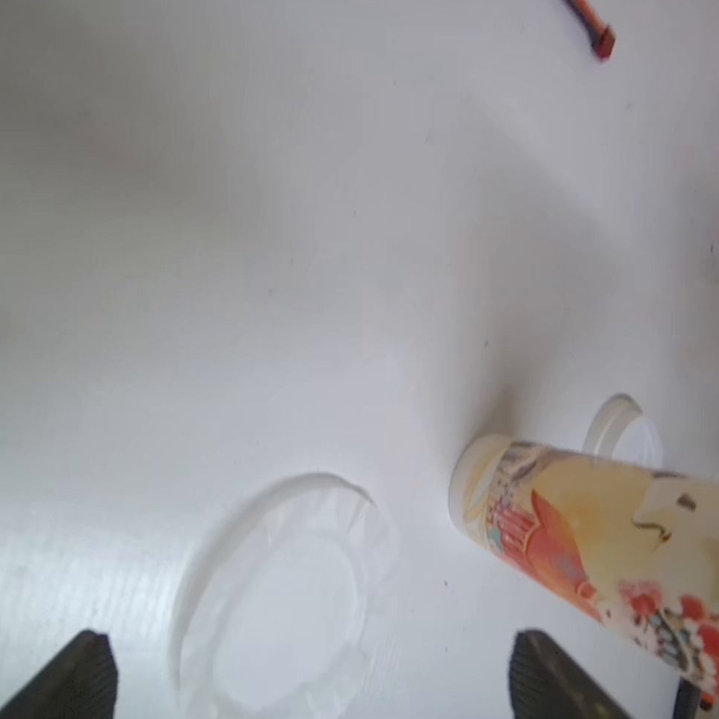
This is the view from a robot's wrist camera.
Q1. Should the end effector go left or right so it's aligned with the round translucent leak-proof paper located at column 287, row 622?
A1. left

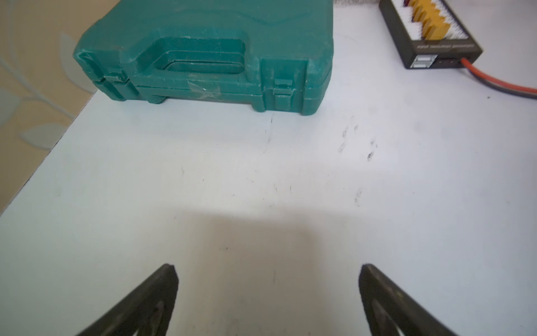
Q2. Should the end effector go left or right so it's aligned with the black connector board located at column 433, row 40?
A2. right

